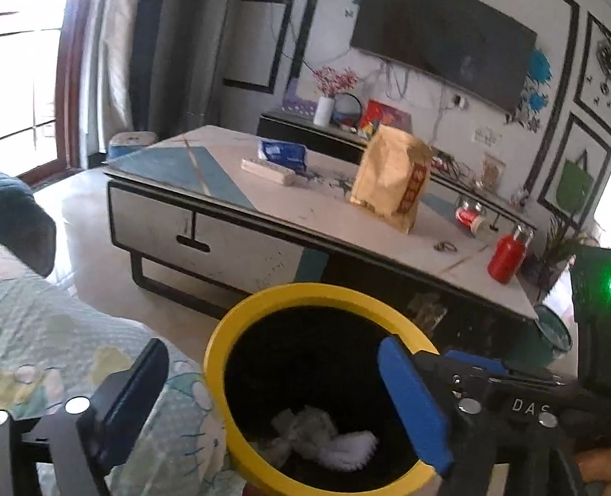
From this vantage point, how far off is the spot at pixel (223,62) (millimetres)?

Somewhere near 1927 millimetres.

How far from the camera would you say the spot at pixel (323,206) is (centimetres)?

82.3 centimetres, roughly.

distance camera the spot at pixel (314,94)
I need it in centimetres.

That's 205.5 centimetres.

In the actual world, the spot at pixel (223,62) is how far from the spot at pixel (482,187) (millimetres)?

I'd say 2054 millimetres.

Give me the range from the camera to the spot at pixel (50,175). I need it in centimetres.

I'd say 142.7 centimetres.

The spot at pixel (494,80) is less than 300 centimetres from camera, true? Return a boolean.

true

